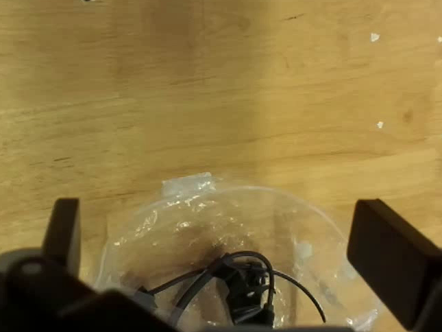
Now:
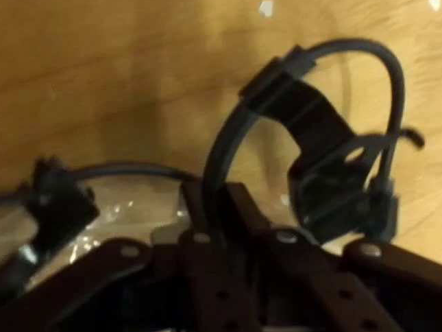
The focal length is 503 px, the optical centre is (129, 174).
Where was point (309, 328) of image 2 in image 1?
on the gripper
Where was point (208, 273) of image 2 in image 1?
on the gripper
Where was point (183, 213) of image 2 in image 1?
on the gripper
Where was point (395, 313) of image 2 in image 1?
on the gripper
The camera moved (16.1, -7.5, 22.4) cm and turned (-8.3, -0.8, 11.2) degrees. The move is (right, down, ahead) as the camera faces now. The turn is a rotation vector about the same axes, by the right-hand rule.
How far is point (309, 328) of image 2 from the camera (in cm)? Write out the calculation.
In image 1: it moves with the camera, so can't triangulate
Estimated depth ~ 9.7 cm
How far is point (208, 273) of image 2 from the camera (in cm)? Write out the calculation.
In image 1: it moves with the camera, so can't triangulate
Estimated depth ~ 10.4 cm
